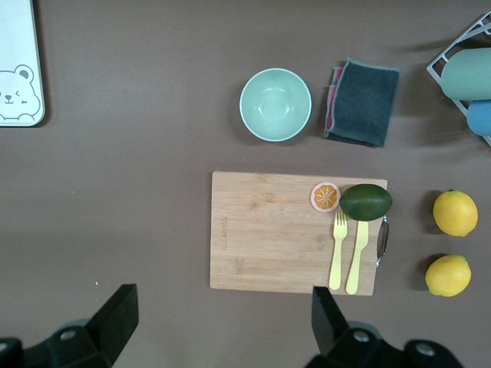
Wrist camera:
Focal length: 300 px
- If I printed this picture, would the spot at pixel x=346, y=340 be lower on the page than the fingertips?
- Yes
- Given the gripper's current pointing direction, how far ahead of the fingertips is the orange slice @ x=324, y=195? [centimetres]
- Around 39.3 centimetres
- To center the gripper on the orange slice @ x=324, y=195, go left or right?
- Right
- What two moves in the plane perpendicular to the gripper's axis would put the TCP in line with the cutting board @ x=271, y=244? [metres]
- Right 0.063 metres, down 0.104 metres
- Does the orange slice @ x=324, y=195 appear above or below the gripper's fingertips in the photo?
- Above
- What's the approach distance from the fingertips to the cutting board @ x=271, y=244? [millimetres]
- Around 406 millimetres
